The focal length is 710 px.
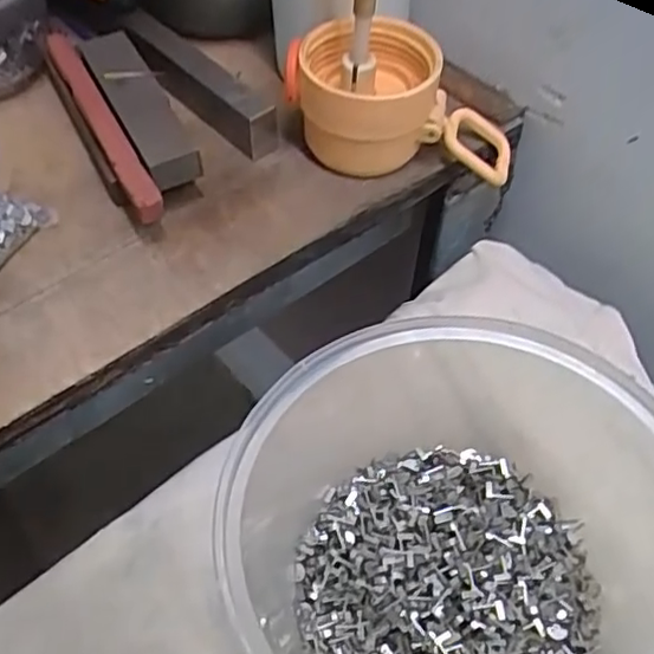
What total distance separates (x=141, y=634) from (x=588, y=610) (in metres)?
0.152

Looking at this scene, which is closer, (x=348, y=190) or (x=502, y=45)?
(x=348, y=190)

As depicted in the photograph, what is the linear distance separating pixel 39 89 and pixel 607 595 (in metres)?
0.363

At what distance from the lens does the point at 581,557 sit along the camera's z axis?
25.2 cm

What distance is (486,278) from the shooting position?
13.48 inches

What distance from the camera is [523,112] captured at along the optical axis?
374 millimetres

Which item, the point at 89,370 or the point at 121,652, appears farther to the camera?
the point at 89,370

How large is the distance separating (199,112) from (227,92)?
3.2cm

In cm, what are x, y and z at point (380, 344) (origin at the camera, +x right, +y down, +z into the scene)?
(1.8, 0.6, 24.1)

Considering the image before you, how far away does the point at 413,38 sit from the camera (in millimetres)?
340

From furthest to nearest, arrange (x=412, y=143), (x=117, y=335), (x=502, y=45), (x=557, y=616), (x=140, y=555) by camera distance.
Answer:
(x=502, y=45), (x=412, y=143), (x=117, y=335), (x=140, y=555), (x=557, y=616)

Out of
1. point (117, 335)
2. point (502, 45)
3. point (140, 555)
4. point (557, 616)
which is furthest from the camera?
point (502, 45)

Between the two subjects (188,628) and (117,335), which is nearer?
(188,628)

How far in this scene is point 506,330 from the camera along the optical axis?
9.27 inches

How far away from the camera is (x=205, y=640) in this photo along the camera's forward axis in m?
0.240

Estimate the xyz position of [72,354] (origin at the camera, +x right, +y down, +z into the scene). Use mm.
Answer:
(-104, 11, 287)

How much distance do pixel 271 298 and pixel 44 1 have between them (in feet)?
0.673

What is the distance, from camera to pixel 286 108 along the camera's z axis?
343mm

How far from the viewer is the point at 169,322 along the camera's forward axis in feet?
0.964

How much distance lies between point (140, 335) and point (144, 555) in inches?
3.41

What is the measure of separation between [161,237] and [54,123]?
104 mm

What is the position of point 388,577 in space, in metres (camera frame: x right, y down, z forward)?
(0.021, 0.085, 0.240)

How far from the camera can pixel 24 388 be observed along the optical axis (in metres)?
0.276
